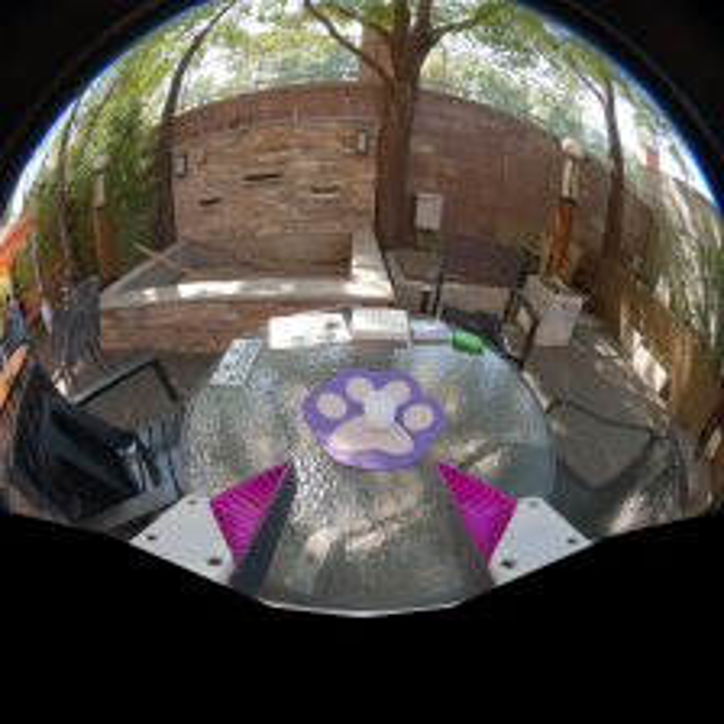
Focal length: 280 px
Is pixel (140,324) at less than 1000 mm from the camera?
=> Nope.
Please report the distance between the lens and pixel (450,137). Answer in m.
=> About 2.521 m.
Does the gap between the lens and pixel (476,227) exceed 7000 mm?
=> Nope.
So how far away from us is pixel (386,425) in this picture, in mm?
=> About 500 mm.
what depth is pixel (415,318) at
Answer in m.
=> About 0.834 m.
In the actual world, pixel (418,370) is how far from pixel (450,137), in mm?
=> About 3491 mm.
